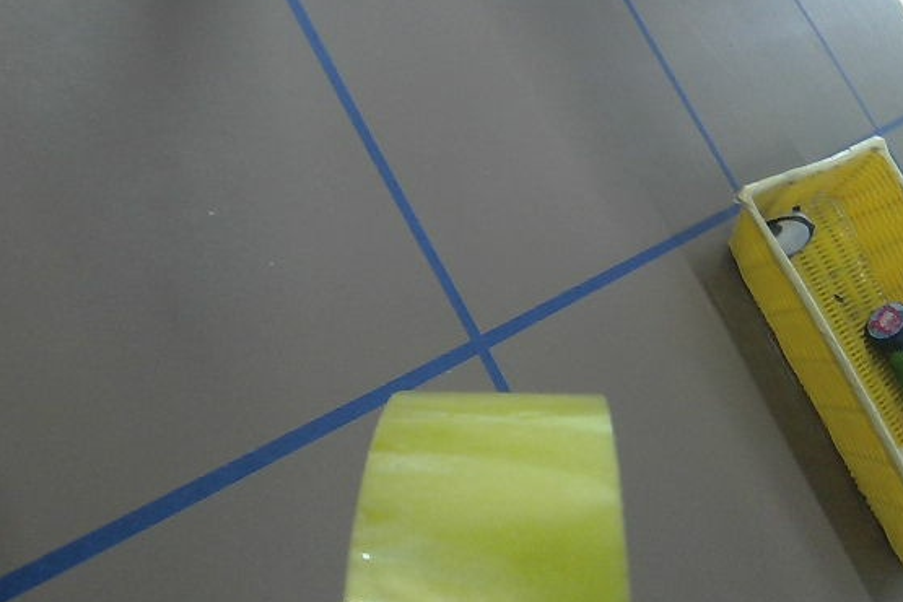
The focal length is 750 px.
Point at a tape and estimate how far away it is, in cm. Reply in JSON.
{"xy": [488, 540], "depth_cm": 13.5}
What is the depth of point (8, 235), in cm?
36.6
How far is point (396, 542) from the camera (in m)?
0.137
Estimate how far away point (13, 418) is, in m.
0.337
